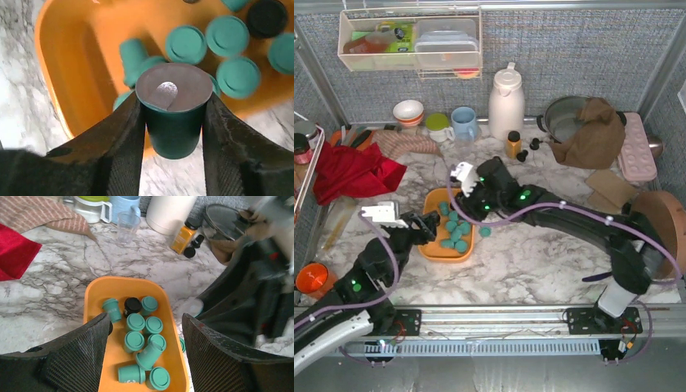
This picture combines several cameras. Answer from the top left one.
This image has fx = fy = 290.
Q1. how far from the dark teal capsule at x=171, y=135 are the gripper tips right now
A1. Roughly 2.4 centimetres.

